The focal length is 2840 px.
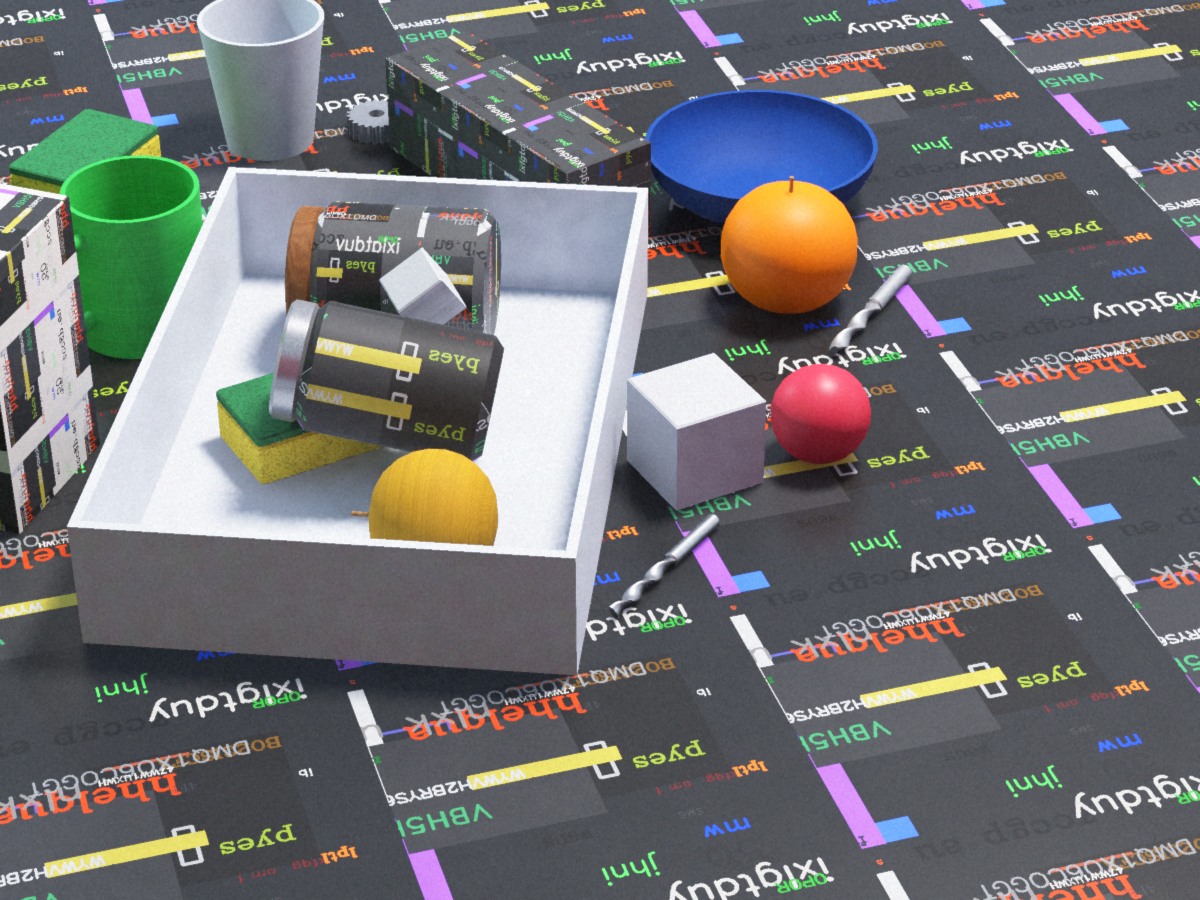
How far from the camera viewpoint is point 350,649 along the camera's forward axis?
1.467 meters

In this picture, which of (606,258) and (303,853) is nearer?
(303,853)

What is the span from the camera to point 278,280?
5.846 ft

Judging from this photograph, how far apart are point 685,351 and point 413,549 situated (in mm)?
343

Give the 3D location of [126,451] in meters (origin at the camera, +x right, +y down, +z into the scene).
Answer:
(-0.255, 0.001, 1.528)

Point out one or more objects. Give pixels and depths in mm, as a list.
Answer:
- jar (385, 378): 1539 mm
- bowl (757, 148): 1906 mm

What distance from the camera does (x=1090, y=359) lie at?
5.602 feet

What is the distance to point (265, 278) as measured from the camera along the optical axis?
1784 mm

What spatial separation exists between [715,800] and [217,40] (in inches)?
28.34

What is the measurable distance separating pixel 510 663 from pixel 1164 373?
474mm

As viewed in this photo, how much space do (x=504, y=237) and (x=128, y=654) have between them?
0.410m

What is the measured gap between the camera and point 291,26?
1.928 m

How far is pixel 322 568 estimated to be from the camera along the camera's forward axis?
144.0cm

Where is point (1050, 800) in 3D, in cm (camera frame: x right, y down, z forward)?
(21.9, 17.0, 138.0)

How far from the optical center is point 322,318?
1.549 metres

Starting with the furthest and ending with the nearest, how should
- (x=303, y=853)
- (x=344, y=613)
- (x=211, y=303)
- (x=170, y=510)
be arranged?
(x=211, y=303) > (x=170, y=510) > (x=344, y=613) > (x=303, y=853)

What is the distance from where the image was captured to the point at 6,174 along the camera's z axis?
1903mm

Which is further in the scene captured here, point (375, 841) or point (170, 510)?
point (170, 510)
